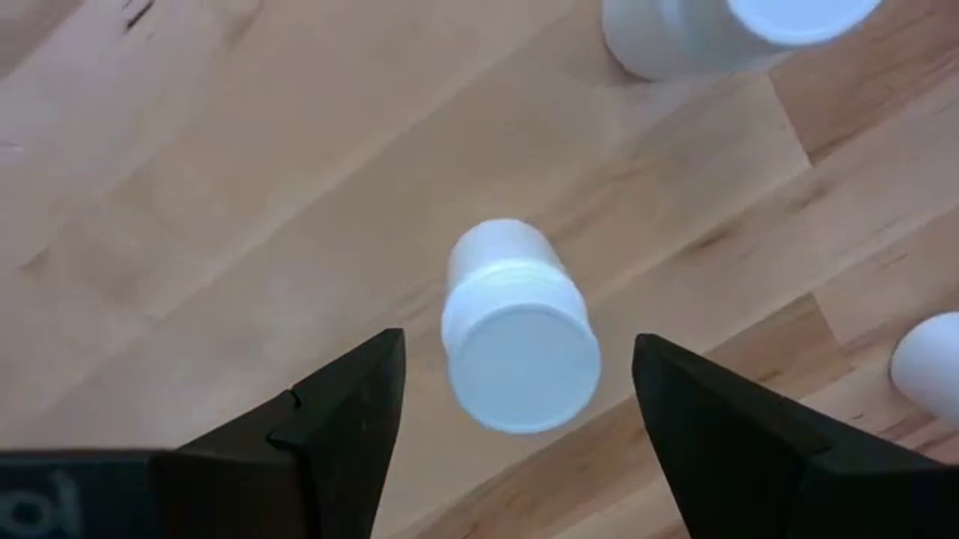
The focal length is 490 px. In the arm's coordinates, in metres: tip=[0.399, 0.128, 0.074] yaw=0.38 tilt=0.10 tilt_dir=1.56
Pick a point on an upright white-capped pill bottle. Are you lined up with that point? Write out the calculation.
Upright white-capped pill bottle: pixel (517, 337)
Where the gripper would land: (527, 356)
Error right in the image ≈ -0.003 m
Error up in the image ≈ 0.004 m
Image right, in the arm's axes = (cos(yaw), sin(yaw)) = (cos(0.38), sin(0.38)) = (0.929, 0.371)
Image up, in the arm's axes = (-sin(yaw), cos(yaw)) = (-0.371, 0.929)
Move = error right * image right + error up * image up = -0.003 * (0.929, 0.371) + 0.004 * (-0.371, 0.929) = (-0.004, 0.003) m
New position = tip + move = (0.399, 0.128) + (-0.004, 0.003) = (0.395, 0.131) m
Length of the move = sqrt((-0.004)^2 + 0.003^2) = 0.005 m
Lined up (within 0.02 m)? 0.005 < 0.02, so yes
